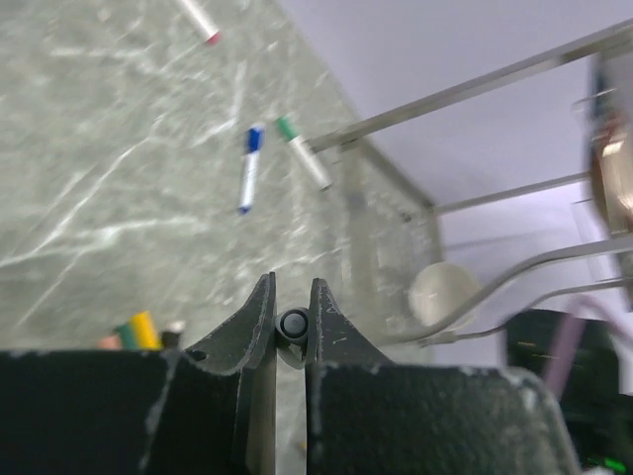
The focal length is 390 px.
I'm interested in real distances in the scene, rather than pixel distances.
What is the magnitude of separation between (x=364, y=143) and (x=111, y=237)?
1.187 ft

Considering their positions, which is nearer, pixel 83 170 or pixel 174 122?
pixel 83 170

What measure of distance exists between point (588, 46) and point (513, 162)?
48.0 centimetres

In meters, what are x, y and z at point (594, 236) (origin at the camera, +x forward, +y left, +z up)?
(0.774, -0.565, 0.008)

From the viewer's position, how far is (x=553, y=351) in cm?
23.8

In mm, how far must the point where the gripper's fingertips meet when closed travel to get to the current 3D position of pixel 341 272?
405

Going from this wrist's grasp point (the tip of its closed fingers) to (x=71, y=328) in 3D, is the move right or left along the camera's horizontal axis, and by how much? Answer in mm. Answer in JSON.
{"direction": "left", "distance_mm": 146}

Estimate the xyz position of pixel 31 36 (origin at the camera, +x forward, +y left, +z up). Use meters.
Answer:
(0.255, 0.189, 0.136)

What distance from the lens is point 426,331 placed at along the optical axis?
393mm

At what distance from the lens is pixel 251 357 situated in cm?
7.4

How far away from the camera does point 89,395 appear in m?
0.03

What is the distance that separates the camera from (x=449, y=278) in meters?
0.67

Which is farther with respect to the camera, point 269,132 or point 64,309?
point 269,132

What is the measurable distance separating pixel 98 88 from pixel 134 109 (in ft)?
0.10

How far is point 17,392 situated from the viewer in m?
0.03

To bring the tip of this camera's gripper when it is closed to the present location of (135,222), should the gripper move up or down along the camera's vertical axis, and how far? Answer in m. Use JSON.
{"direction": "up", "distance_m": 0.031}

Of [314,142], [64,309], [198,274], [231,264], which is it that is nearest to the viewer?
[64,309]

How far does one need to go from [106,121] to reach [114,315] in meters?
0.14

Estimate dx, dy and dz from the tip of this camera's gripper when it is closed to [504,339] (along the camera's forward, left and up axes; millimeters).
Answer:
(110, -134, -50)

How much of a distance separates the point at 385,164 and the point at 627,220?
317 mm

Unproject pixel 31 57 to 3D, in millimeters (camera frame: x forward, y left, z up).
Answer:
(252, 187, 120)

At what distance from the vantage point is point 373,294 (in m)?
0.45

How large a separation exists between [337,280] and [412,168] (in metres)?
0.44

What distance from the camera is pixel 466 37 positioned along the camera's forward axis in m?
0.60

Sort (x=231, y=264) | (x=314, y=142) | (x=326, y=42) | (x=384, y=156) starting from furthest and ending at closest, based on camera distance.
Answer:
(x=326, y=42) > (x=384, y=156) > (x=314, y=142) > (x=231, y=264)

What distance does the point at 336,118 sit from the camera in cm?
65.0
